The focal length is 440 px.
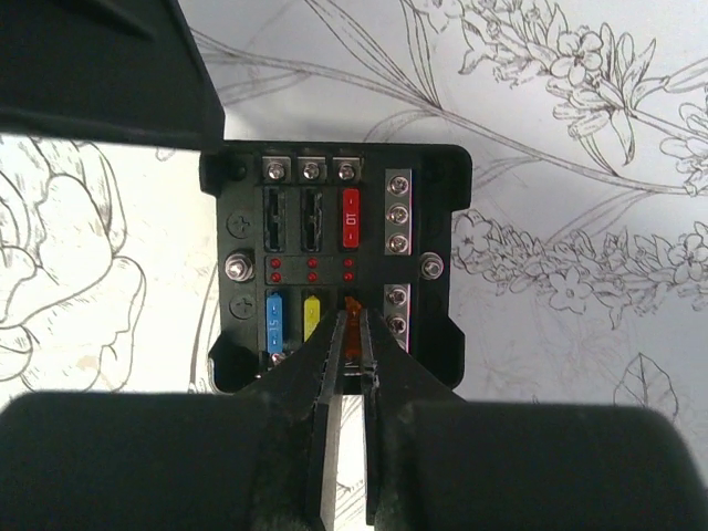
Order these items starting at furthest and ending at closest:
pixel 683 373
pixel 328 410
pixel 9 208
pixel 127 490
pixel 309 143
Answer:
1. pixel 683 373
2. pixel 9 208
3. pixel 309 143
4. pixel 328 410
5. pixel 127 490

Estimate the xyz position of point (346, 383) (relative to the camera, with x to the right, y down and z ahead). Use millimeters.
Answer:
(-4, 39, 146)

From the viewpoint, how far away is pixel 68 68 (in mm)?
74

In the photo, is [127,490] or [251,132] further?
[251,132]

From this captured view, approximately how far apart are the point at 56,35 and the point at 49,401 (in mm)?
67

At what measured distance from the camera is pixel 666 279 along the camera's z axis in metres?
0.192

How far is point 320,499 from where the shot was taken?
7.0cm

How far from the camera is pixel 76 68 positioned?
0.075 meters

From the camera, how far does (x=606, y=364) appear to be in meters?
0.195

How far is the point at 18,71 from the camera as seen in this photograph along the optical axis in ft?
0.218

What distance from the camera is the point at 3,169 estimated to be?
162mm

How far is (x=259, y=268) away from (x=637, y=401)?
181 mm

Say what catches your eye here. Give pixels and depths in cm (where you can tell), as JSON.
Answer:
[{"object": "blue fuse", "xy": [273, 320], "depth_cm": 14.8}, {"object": "yellow fuse", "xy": [312, 318]}, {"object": "fuse box", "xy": [444, 188], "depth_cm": 15.6}, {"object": "red fuse", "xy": [350, 220], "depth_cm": 14.7}, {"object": "orange fuse", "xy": [354, 310]}]

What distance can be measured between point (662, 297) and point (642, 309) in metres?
0.011

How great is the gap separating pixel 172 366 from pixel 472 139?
0.505 feet

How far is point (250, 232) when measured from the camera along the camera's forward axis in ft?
0.491

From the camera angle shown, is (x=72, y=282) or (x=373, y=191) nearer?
(x=373, y=191)

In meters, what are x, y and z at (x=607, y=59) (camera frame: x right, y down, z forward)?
(0.102, -0.085, 0.176)
